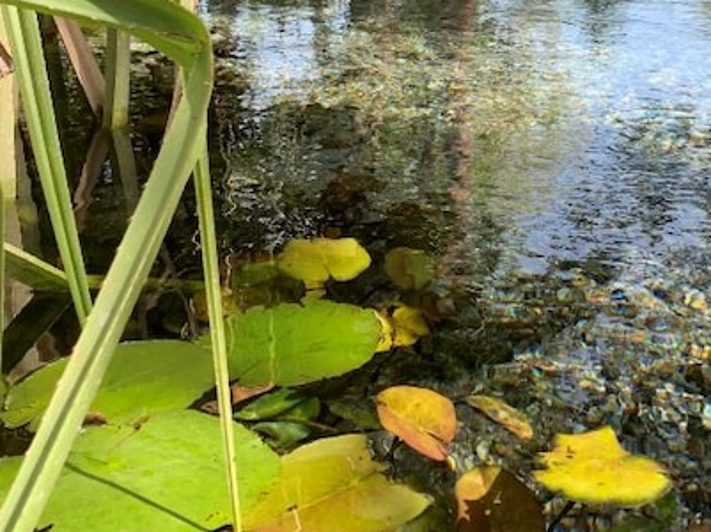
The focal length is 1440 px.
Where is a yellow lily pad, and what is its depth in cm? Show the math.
Position in the image: (332, 495)
Edges: (249, 511), (424, 495)
Apparent size = √((424 − 249)² + (511 − 495)²) = 176 px
True size ≈ 10.6 cm
Distance = focal length × true size ÷ apparent size = 1440 × 10.6 ÷ 176 = 86.7 cm
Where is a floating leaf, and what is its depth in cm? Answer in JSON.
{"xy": [146, 481], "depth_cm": 86.6}
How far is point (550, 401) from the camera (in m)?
0.917
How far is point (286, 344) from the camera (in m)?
0.941
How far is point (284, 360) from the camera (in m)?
0.933
